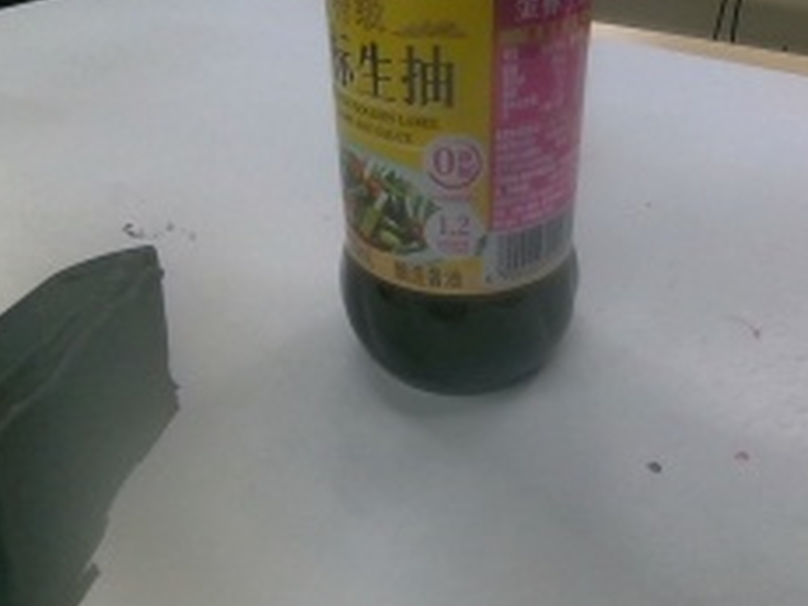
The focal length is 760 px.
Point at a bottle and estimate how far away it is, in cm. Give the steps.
Position in the image: (456, 106)
Endpoints: (337, 101), (582, 101)
Apparent span = 582 - 337 = 245 px
Physical span ~ 5.5 cm
Depth = focal length * physical span / apparent span = 760 * 5.5 / 245 = 17.1 cm
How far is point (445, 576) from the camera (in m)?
0.156
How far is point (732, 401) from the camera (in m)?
0.198
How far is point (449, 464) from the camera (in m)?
0.182
